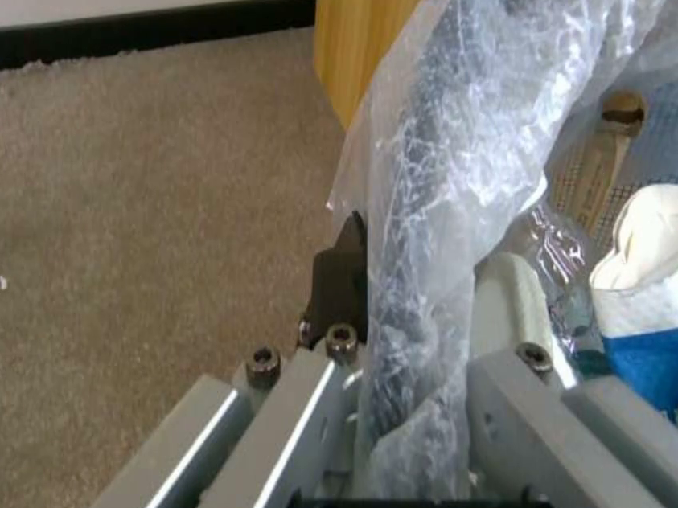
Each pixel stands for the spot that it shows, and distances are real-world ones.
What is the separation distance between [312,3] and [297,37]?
5.6 centimetres

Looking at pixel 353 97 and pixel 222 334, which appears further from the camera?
pixel 353 97

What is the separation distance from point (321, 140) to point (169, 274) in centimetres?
27.1

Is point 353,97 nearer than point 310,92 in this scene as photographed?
Yes

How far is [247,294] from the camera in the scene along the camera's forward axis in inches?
17.47

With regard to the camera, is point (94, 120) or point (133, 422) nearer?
point (133, 422)

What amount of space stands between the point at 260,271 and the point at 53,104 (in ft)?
1.308

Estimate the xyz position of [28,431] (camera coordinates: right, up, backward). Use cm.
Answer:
(-27.3, -11.7, -34.3)

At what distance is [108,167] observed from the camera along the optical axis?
1.719 feet

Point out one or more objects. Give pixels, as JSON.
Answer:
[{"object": "crinkled whitish bag", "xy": [462, 156]}]

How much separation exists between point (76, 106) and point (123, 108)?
67mm

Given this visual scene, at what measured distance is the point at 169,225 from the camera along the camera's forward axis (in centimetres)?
48.2

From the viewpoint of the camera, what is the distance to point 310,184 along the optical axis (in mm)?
548

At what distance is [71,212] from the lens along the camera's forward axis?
477 millimetres

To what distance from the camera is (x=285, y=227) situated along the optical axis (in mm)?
501

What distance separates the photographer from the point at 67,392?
0.364 meters

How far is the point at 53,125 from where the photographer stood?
0.555m

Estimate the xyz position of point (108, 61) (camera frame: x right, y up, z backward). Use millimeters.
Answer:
(-384, 241, -646)
